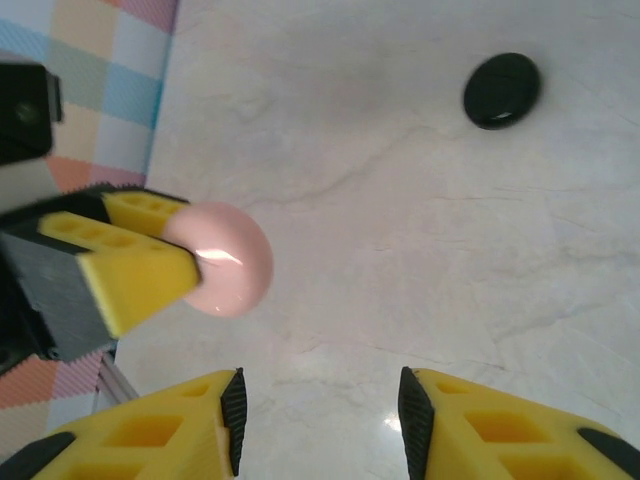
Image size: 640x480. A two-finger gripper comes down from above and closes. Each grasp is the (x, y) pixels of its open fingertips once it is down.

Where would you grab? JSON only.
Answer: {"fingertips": [[462, 134], [551, 53]]}

